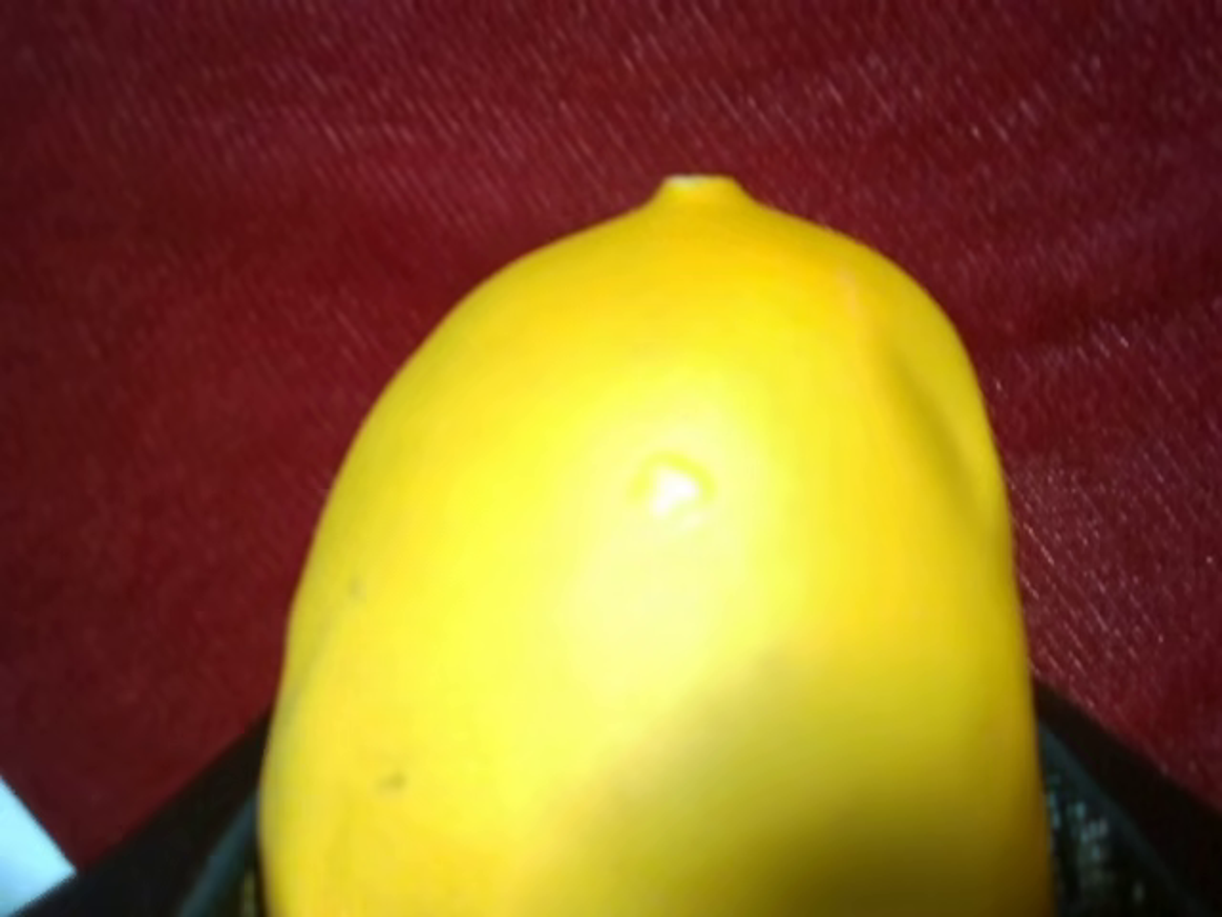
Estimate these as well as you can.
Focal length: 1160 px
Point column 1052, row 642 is 0 millimeters above the work surface.
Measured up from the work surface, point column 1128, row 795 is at 94 millimeters.
